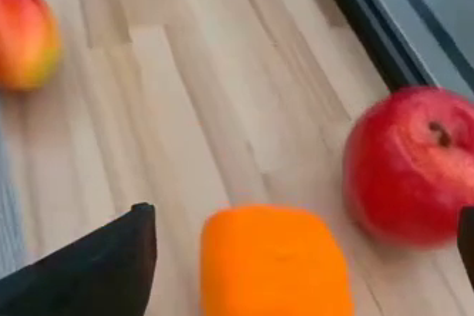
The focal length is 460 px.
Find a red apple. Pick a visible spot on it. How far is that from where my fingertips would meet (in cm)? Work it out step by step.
Where the fingertips would meet: pixel (315, 221), depth ≈ 10.9 cm
Red apple: pixel (426, 162), depth ≈ 20.2 cm
Ahead = object depth − fingertip depth = 20.2 − 10.9 = 9.3 cm
Right of the fingertips ≈ 5.8 cm
Down from the fingertips ≈ -1.0 cm
Distance = √(ahead² + right² + down²) = √(9.3² + 5.8² + (-1.0)²) = 11.0 cm
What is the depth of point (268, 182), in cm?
25.9
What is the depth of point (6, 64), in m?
0.224
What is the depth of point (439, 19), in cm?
170.8
